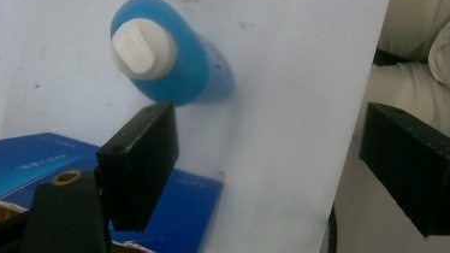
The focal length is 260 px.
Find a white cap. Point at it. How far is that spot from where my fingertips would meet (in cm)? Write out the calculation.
Where the fingertips would meet: pixel (265, 126), depth: about 11.4 cm
White cap: pixel (142, 41), depth: about 13.0 cm
Ahead = object depth - fingertip depth = 13.0 - 11.4 = 1.6 cm
Right of the fingertips: about -6.0 cm
Down from the fingertips: about -4.1 cm
Distance = sqrt(ahead^2 + right^2 + down^2) = sqrt(1.6^2 + (-6.0)^2 + (-4.1)^2) = 7.4 cm
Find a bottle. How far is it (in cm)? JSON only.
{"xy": [171, 63], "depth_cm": 14.2}
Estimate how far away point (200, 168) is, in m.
0.335
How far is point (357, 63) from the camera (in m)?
0.315
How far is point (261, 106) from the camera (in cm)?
32.5
